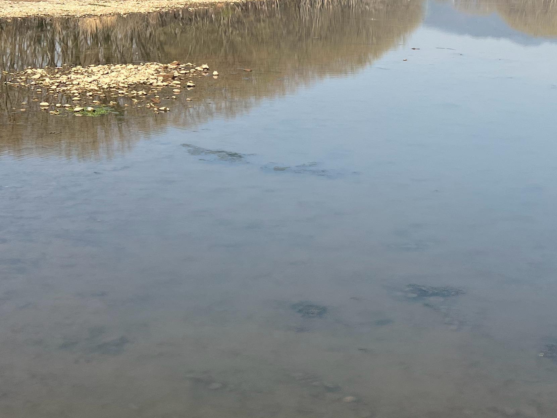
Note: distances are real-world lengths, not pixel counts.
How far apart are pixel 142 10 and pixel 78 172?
3957cm

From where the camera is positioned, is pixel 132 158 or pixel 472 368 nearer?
pixel 472 368

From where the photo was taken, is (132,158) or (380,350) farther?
(132,158)

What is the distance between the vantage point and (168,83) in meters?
22.0

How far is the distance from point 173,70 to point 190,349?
17.8 metres

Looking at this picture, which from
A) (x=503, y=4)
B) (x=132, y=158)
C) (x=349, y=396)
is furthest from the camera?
(x=503, y=4)

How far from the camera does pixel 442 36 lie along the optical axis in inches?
1626

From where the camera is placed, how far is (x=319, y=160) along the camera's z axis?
14518 mm

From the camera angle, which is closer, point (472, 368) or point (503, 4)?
point (472, 368)

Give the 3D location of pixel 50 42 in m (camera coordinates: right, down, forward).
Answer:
(-8.58, -6.37, 31.59)

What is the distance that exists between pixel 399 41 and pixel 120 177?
87.5ft

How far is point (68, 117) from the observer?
17.4 metres

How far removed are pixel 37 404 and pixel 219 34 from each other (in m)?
31.6

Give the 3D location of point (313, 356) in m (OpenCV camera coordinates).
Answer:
(0.33, 1.30, 7.62)

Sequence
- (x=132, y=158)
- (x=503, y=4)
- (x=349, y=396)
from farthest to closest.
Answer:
1. (x=503, y=4)
2. (x=132, y=158)
3. (x=349, y=396)

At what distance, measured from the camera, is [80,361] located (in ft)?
24.9

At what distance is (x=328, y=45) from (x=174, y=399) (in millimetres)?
28520

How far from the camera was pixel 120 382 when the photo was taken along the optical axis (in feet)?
23.7

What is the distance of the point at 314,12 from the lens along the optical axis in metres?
54.0

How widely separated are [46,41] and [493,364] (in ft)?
90.6

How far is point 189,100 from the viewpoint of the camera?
19.7 m

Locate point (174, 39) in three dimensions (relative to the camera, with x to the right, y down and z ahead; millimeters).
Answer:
(-4334, -7136, 34417)

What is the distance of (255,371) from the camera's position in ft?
24.2
